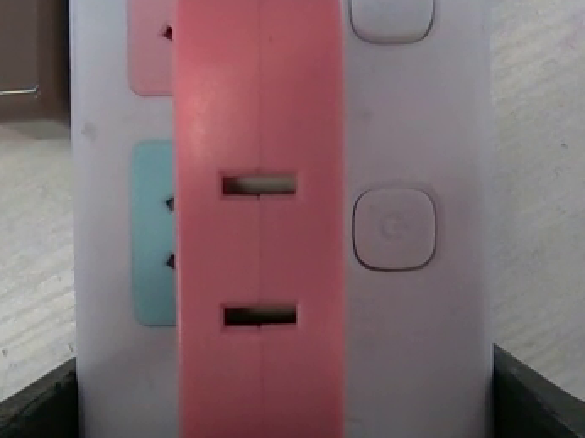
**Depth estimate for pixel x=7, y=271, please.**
approximately 0.147 meters

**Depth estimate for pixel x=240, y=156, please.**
approximately 0.085 meters

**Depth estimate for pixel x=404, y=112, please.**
approximately 0.114 meters

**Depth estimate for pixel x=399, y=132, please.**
approximately 0.114 meters

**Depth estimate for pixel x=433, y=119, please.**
approximately 0.113 meters

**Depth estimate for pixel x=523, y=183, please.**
approximately 0.139 meters

